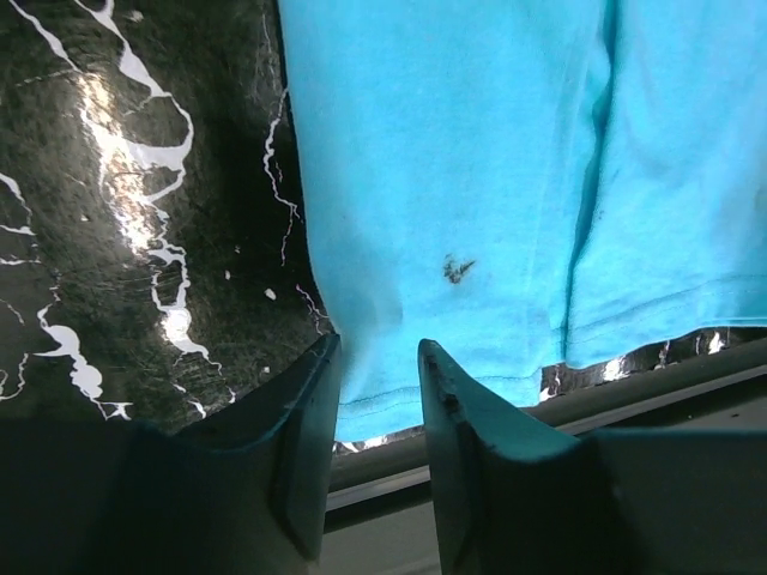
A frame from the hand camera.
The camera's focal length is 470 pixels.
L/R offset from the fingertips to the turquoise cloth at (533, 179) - 2.1 in right
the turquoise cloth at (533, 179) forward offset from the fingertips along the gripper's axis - 2.0 in
